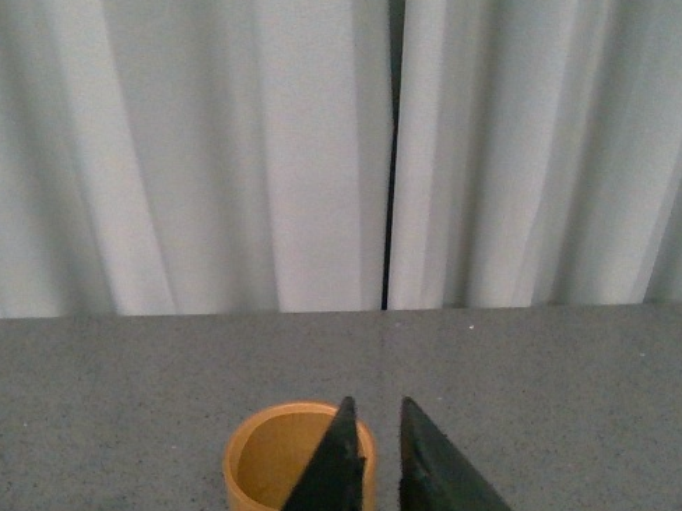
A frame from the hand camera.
Does the point at [11, 312] appear closer to the camera than the point at [136, 4] in this picture?
Answer: No.
i need the depth for the point at [6, 416]
I need it in cm.
Answer: 49.0 cm.
Between the point at [547, 416] and the point at [580, 439], what's the distance, in cm?
Answer: 3.4 cm.
is the point at [250, 134] more distant from the lens than the point at [580, 439]
Answer: Yes.
Please report the distance between the lens and the point at [547, 416]. I need it in cm.
Answer: 49.4 cm.
If I'm looking through this camera, how far away is the point at [429, 144], in cm?
Answer: 56.7 cm.
